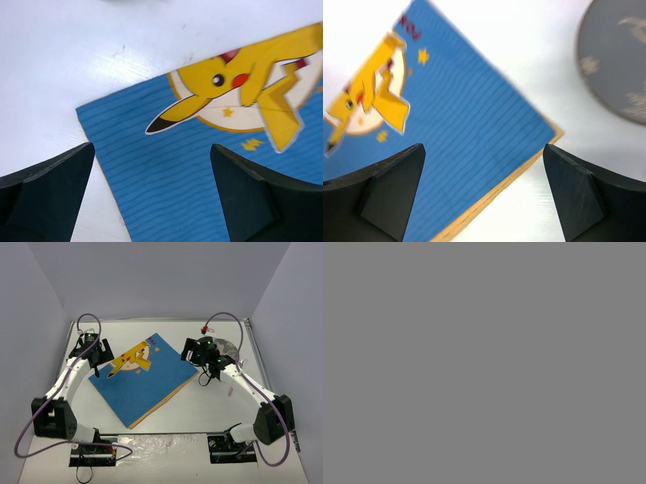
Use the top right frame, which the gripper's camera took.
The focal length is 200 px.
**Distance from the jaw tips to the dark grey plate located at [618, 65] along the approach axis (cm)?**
Approx. 14.3 centimeters.

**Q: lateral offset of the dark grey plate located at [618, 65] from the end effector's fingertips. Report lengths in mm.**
Around 178 millimeters to the right.

